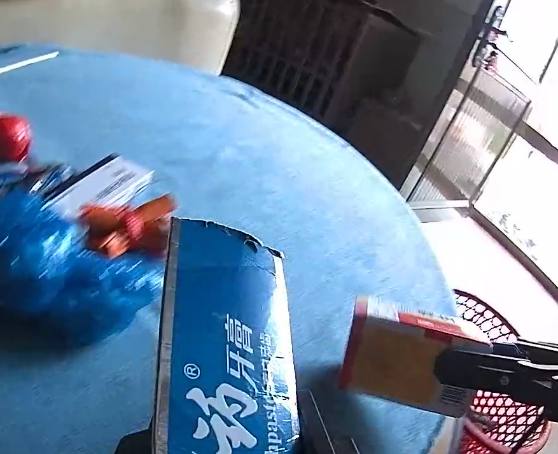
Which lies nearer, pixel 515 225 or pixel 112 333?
pixel 112 333

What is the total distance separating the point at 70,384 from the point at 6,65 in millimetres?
599

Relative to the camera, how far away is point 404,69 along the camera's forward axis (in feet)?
7.183

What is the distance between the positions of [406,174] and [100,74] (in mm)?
1312

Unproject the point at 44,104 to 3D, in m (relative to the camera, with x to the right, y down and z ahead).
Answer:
(-0.286, -0.170, 0.414)

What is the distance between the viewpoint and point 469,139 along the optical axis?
1693 millimetres

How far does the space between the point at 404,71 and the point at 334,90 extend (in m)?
0.601

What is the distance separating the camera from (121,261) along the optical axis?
0.200 m

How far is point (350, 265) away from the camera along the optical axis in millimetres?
340

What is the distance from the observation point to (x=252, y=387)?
0.295 feet

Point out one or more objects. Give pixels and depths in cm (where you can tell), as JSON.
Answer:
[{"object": "blue toothpaste box", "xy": [226, 374], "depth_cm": 8.9}, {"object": "red mesh basket", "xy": [487, 323]}, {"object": "medicine box", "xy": [411, 355], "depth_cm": 19.1}]

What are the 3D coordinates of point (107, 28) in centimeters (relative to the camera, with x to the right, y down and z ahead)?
(-33.2, -42.8, 68.1)

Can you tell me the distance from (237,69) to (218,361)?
2499 mm

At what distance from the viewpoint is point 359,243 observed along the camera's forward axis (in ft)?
1.231

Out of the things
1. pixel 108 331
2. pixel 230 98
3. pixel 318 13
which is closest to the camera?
pixel 108 331

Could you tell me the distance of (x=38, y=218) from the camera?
6.81 inches

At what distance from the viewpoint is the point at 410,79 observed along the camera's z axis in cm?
223.4

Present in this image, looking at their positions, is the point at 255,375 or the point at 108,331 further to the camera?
the point at 108,331
